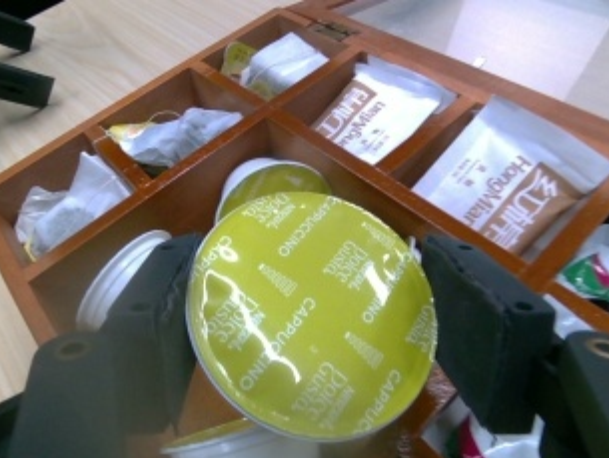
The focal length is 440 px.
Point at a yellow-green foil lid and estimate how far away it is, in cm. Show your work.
Location: (312, 323)
Edge pixels: (188, 316), (434, 316)
Size in pixels = 434 - 188 = 246 px
Actual size ~ 4.9 cm
Depth = focal length * actual size / size in pixels = 440 * 4.9 / 246 = 8.8 cm
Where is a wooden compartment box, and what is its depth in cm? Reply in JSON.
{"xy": [170, 205], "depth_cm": 18.8}
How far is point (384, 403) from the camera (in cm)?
7.9
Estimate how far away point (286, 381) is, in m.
0.078
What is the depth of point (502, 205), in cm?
16.1
